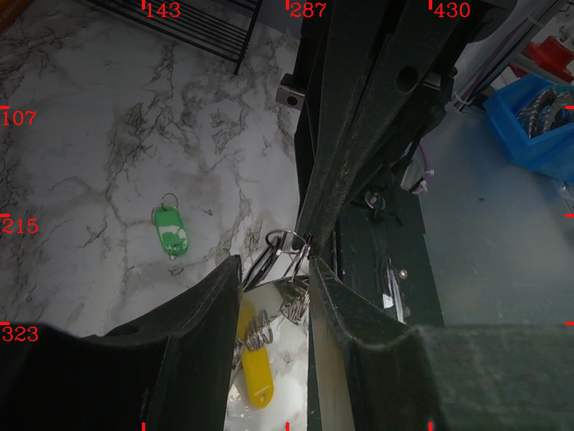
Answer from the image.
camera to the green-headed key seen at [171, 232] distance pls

0.305 metres

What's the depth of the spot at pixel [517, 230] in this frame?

0.546 metres

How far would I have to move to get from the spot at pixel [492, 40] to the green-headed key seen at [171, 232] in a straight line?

0.663 metres

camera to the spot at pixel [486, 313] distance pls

0.414 metres

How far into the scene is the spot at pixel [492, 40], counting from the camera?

0.630 metres

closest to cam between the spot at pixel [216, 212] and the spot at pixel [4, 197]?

the spot at pixel [4, 197]

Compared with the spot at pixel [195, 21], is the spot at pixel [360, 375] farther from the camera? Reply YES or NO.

NO

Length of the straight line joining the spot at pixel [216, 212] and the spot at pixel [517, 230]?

0.475 metres

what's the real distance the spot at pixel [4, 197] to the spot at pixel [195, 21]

0.369 metres

